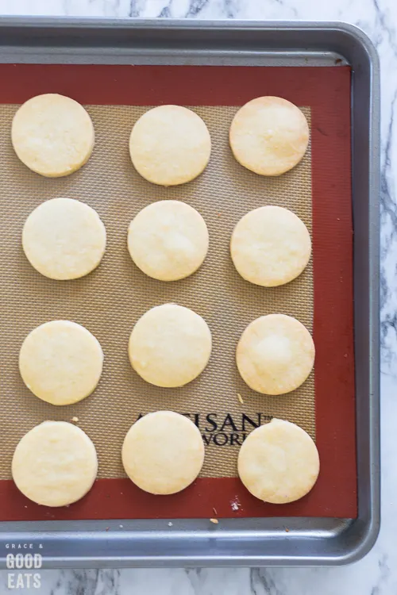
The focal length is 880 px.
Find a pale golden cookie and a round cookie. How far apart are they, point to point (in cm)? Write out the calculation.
Pale golden cookie: at (279, 462), depth: about 56.0 cm
Round cookie: at (60, 362), depth: about 55.8 cm
Difference in the image plane: about 15.2 cm
Depth difference = 56.0 - 55.8 = 0.2 cm
Straight-line distance = sqrt(difference in the image plane^2 + depth difference^2) = sqrt(15.2^2 + 0.2^2) = 15.2 cm
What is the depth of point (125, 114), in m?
0.573
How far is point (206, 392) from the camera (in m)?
0.567
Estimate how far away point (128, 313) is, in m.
0.568
